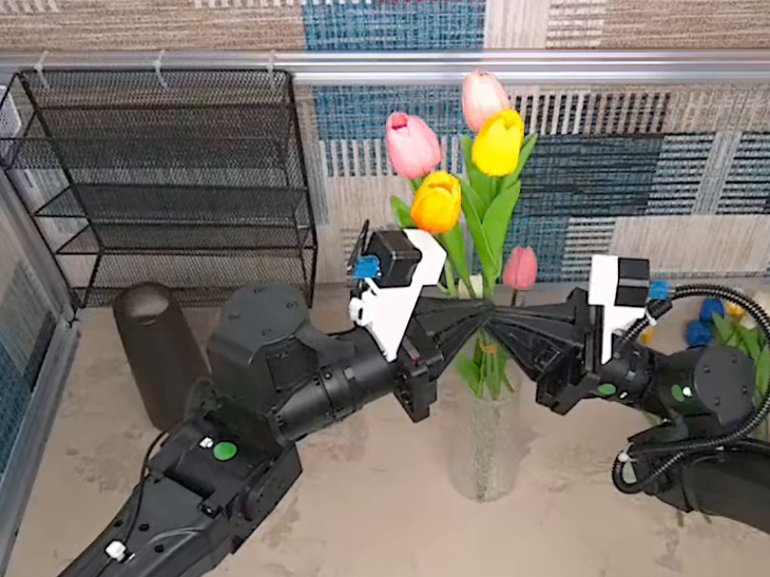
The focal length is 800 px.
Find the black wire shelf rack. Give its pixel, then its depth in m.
(190, 184), 1.130 m
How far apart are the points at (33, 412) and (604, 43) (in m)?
0.93
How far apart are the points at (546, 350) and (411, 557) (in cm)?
36.5
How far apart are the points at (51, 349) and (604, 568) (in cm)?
87.6
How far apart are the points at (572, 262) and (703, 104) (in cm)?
30.5
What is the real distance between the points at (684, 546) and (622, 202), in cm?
50.8
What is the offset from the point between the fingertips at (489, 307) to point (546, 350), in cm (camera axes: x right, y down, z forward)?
5.5, 3.4, 5.4
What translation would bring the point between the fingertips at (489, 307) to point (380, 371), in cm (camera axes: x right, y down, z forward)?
-8.6, 5.2, -5.7
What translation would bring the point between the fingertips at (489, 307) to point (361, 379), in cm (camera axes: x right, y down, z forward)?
-10.0, 5.7, -6.2
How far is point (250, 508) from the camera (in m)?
0.54
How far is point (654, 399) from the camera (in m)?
0.71
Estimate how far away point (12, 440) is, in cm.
111.8
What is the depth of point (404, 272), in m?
0.55
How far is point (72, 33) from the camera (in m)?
0.94
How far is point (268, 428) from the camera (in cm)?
54.4
